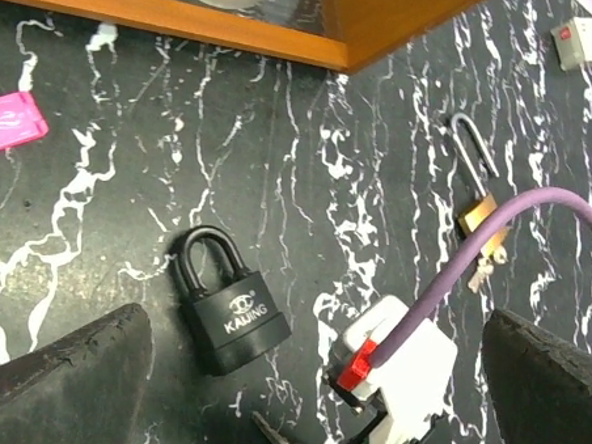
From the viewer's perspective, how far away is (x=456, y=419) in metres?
0.478

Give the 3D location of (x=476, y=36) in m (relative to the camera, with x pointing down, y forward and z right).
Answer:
(-0.200, 0.611, 0.195)

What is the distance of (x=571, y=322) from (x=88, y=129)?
0.545m

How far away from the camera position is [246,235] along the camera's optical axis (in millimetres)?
391

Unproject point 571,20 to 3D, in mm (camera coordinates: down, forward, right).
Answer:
(-252, 701, 345)

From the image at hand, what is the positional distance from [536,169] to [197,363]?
1.527 ft

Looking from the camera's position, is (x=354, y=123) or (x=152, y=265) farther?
(x=354, y=123)

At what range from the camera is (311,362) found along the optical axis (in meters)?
0.401

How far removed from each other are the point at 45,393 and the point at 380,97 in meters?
0.442

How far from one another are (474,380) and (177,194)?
319 mm

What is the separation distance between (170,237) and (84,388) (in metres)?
0.251

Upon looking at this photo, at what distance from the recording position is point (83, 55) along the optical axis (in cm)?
34.8

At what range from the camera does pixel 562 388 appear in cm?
9.7

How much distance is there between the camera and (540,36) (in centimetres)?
70.1

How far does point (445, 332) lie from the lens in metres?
0.492

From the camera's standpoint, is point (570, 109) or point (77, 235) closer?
point (77, 235)

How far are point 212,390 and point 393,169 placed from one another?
0.247 meters

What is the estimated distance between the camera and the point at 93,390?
0.373 feet

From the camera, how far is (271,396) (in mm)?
377

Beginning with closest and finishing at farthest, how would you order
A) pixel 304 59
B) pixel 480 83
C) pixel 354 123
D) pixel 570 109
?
pixel 304 59
pixel 354 123
pixel 480 83
pixel 570 109

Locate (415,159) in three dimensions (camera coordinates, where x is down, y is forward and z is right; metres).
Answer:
(-0.056, 0.511, 0.109)

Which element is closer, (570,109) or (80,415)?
(80,415)

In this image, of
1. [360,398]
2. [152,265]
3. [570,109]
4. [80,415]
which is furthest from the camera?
[570,109]
